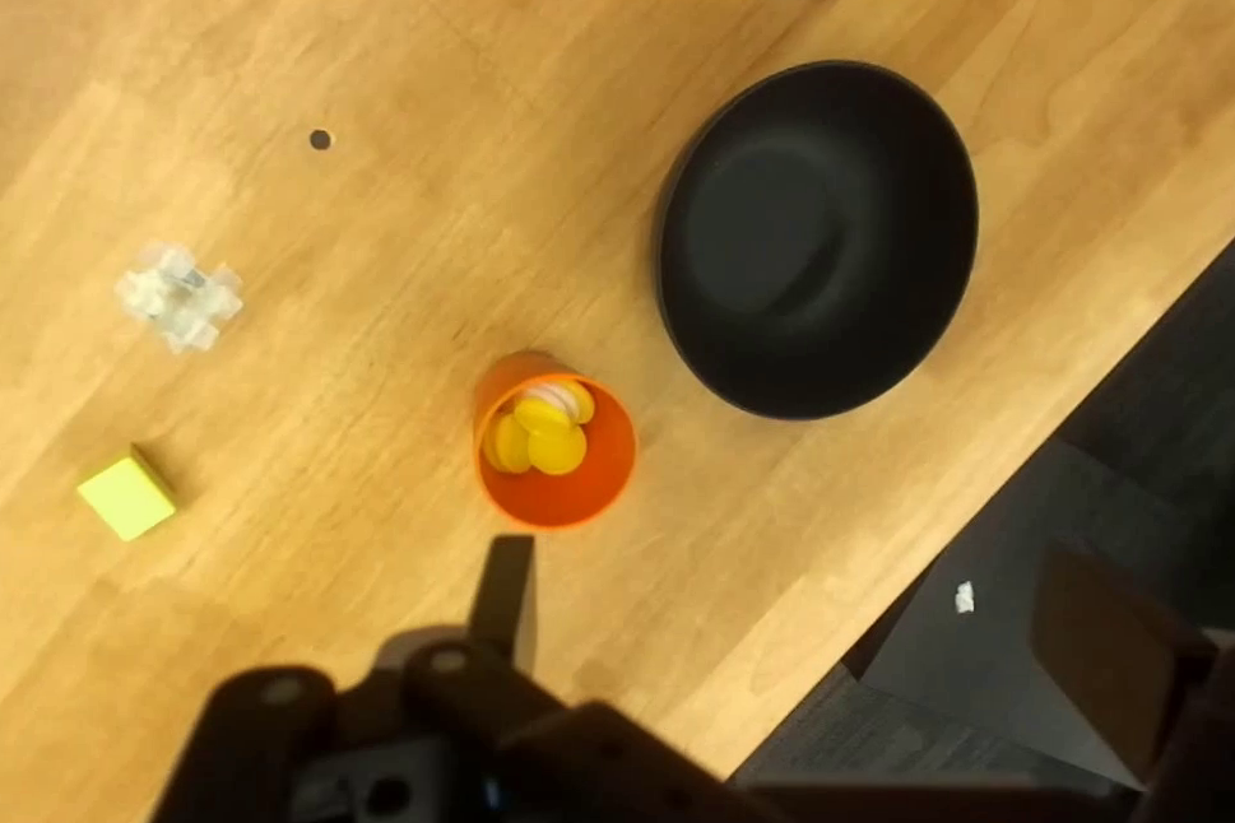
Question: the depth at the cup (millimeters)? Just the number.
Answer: 456

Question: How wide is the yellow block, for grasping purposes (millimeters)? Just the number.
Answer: 34

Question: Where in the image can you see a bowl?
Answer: (808, 240)

